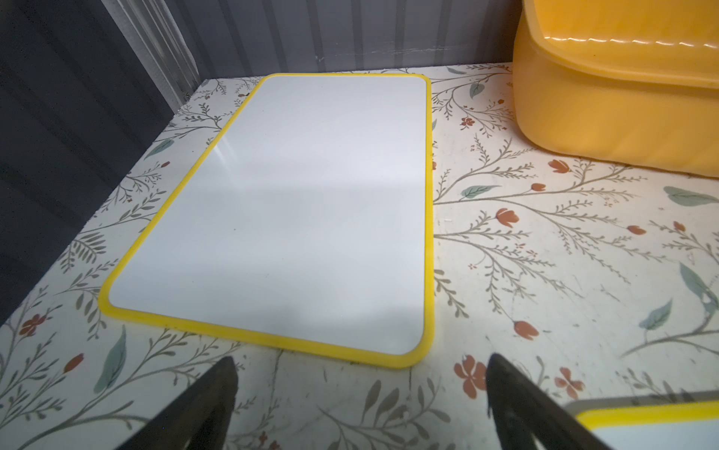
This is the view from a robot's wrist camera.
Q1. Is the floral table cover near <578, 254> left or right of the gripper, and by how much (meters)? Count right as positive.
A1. +0.139

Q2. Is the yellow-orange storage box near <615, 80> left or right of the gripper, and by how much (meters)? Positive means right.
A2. +0.157

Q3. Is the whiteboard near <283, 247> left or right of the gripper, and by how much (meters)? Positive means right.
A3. -0.053

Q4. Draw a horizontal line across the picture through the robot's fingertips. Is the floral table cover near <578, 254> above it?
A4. yes

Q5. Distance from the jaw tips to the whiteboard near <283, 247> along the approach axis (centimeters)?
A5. 8.8

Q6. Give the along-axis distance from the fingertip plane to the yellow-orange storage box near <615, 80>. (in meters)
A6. 0.112

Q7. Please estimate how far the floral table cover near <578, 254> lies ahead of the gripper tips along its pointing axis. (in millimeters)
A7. 72

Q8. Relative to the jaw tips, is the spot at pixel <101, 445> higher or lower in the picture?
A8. lower

